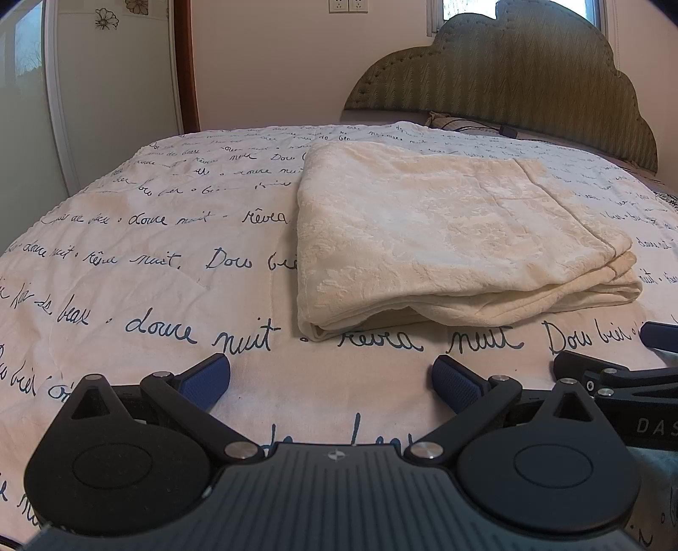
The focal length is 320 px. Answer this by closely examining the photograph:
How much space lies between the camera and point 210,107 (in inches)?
51.34

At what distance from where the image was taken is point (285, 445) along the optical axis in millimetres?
63

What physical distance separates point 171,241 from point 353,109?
1327 mm

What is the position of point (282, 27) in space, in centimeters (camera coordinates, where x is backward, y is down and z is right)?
(-107.5, -118.5, -24.3)

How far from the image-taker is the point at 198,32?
1056 millimetres

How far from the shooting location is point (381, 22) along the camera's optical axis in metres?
1.05

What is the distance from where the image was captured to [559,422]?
60mm

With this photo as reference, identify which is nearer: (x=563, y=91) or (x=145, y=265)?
(x=145, y=265)

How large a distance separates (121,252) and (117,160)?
38.57 inches

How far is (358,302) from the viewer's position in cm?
14.4

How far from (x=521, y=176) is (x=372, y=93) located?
1.21m

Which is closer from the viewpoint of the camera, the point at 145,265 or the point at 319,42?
the point at 145,265

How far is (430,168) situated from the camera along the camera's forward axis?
286 mm

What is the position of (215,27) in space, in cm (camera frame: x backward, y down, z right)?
(-105.1, -123.6, -57.8)

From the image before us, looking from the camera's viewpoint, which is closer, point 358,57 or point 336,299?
point 336,299

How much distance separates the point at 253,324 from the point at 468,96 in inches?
60.07

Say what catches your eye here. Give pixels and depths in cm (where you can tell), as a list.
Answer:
- bed [140, 296]: 18.3 cm
- window [466, 8]
- white quilt [126, 237]: 24.6 cm
- green padded headboard [508, 71]: 109.0 cm
- pants [445, 237]: 19.4 cm
- wall socket [343, 5]

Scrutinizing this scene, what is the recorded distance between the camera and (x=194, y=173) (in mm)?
375
